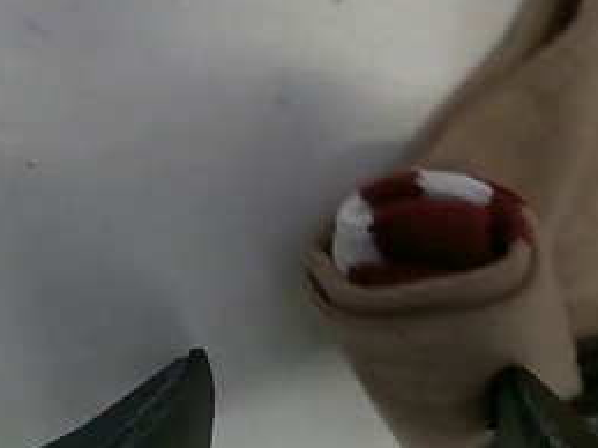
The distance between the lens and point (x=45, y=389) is one hundred forty-five millimetres.
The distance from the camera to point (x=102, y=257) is one hundred thirty-nine millimetres.
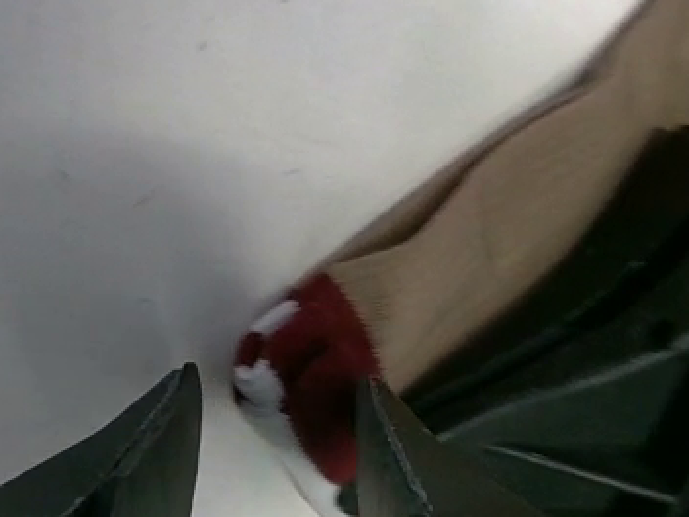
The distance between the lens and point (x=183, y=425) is one hundred twenty-six millimetres.
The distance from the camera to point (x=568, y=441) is one hundred eighty millimetres.
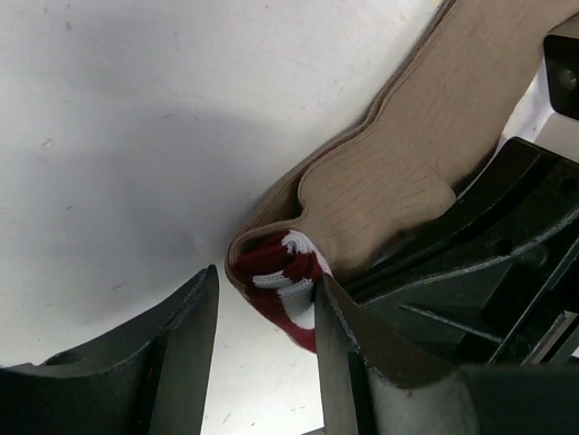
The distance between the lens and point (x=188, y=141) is one hundred twenty-eight millimetres.
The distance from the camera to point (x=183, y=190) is one hundred thirty-six millimetres.
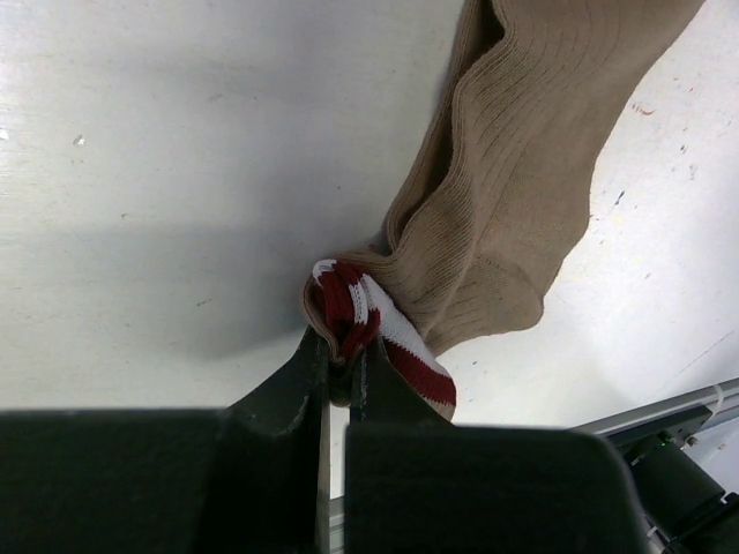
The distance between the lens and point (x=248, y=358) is one hundred fifty-four millimetres.
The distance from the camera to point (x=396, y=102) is one hundred twenty-two millimetres.
